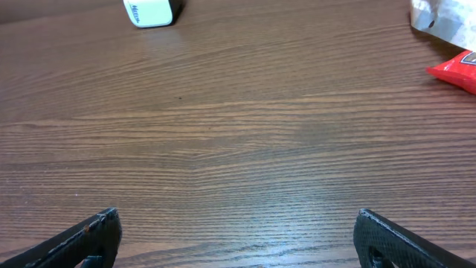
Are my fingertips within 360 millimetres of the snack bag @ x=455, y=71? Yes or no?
yes
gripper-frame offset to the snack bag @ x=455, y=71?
right 212 millimetres; up 29 millimetres; forward 165 millimetres
